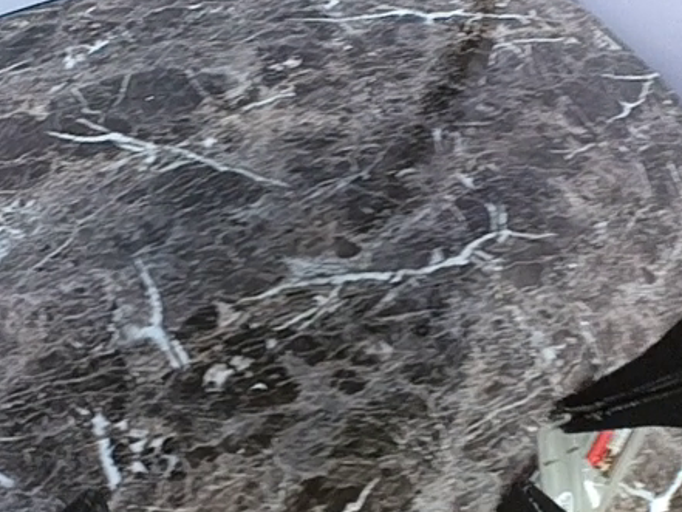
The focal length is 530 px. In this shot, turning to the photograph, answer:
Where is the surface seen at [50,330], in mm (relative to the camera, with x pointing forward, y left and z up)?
(256, 157, -42)

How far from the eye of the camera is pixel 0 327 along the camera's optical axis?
0.25 m

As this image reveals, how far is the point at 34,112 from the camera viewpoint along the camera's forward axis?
325mm

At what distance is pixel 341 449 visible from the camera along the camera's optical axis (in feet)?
0.86

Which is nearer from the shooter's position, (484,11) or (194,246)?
(194,246)

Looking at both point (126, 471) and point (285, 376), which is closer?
point (126, 471)

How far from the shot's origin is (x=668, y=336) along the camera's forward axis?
12.3cm

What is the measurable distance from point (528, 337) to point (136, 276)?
240mm

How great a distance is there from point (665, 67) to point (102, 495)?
769mm

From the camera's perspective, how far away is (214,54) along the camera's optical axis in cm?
38.9

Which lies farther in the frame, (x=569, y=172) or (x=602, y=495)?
(x=569, y=172)

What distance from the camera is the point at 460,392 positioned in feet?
0.96

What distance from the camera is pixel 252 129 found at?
1.173ft

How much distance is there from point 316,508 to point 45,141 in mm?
286

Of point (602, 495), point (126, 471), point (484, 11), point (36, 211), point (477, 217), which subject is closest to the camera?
point (126, 471)

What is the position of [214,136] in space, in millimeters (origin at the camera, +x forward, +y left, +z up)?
(347, 86, 81)

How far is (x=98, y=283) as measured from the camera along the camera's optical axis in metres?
0.28

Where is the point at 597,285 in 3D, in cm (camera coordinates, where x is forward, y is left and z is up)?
(35.6, -18.7, -2.2)

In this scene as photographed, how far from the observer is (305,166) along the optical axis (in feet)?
1.15

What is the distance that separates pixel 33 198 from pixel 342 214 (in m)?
0.20

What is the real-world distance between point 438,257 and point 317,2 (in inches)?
10.96

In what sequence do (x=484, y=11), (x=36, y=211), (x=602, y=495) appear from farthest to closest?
(x=484, y=11), (x=36, y=211), (x=602, y=495)

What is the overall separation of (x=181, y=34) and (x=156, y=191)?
16.3 centimetres
